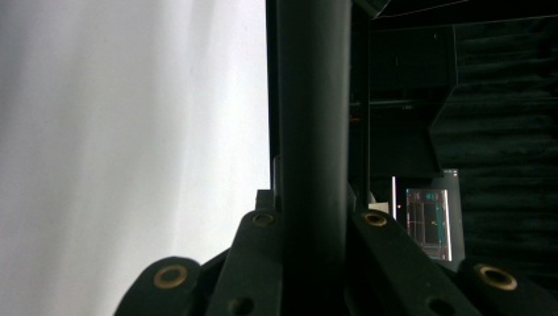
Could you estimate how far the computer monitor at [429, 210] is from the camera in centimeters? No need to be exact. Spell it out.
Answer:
One hundred fifty-six centimetres.
